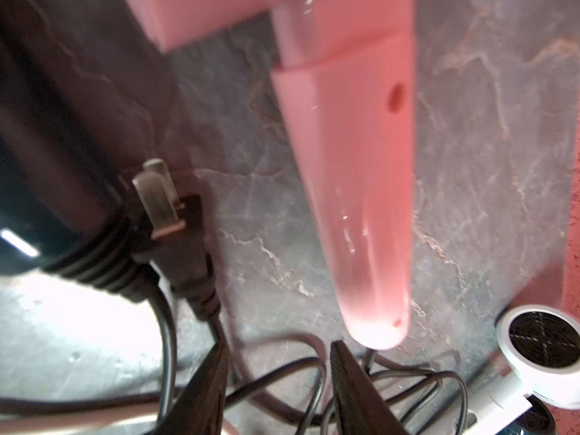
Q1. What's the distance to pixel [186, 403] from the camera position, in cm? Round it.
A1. 7 cm

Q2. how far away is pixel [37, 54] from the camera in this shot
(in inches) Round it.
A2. 2 in

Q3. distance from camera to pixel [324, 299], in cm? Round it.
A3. 14 cm

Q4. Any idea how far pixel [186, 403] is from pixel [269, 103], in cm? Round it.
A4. 9 cm

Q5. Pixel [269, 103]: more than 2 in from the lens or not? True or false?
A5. True

